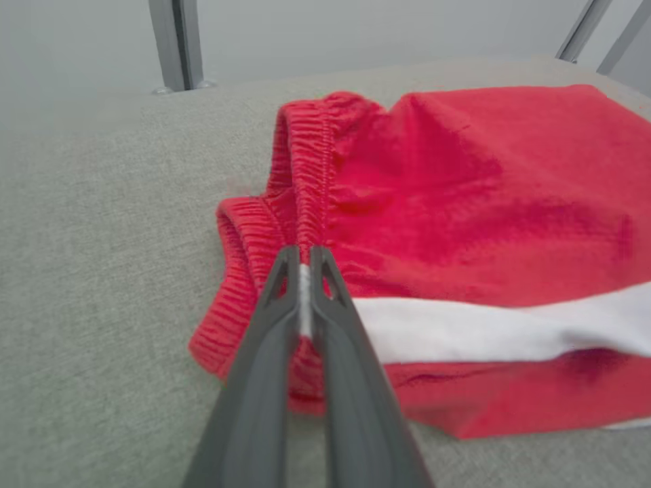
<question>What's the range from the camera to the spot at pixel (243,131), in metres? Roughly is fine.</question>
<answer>about 0.21 metres</answer>
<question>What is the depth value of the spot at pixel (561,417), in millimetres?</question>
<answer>about 122 millimetres</answer>
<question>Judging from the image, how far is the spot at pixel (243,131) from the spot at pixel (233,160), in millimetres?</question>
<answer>about 32 millimetres</answer>
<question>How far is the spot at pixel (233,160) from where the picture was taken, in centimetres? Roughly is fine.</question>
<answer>about 19 centimetres</answer>
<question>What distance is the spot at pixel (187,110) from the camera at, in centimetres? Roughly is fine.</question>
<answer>about 23 centimetres</answer>
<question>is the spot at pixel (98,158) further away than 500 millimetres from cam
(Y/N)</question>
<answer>N</answer>
